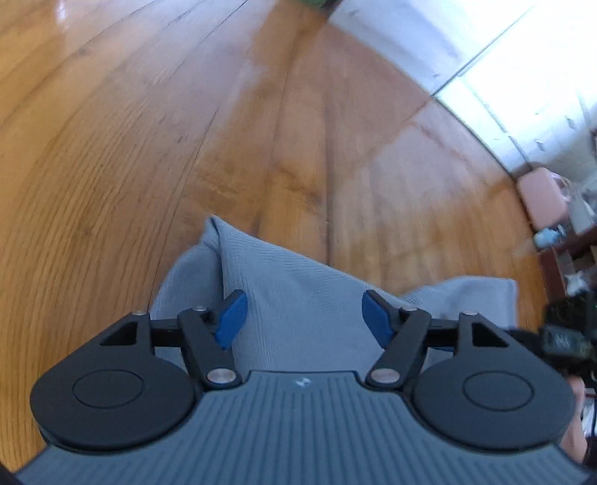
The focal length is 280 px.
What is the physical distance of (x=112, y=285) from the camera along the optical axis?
128mm

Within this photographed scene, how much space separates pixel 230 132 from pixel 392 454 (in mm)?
235

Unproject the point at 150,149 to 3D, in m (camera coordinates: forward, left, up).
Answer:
(0.170, 0.110, 0.072)

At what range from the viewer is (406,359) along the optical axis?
0.071m

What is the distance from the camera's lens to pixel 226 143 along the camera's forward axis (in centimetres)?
20.7

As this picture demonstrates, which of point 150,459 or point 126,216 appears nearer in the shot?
point 150,459

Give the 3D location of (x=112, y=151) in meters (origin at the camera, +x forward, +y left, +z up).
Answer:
(0.152, 0.133, 0.069)

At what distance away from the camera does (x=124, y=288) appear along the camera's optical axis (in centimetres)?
13.2

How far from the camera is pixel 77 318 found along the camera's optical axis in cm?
11.0

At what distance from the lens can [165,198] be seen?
0.539 ft

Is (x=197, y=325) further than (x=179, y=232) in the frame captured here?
No

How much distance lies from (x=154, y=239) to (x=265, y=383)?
12.5 centimetres

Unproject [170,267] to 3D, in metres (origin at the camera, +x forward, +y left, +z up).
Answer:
(0.151, 0.077, -0.010)

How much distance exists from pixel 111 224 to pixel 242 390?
13.6cm

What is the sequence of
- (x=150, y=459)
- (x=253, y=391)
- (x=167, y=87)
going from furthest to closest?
(x=167, y=87) → (x=253, y=391) → (x=150, y=459)

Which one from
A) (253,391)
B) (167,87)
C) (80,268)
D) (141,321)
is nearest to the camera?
(253,391)

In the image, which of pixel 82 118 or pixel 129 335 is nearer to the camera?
pixel 129 335

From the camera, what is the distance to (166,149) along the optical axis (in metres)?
0.177

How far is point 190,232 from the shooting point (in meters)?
0.166

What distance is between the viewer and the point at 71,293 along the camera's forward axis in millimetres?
113

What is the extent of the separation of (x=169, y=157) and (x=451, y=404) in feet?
0.684

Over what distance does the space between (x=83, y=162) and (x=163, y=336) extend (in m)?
0.144

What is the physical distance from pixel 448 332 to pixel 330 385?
0.160 ft
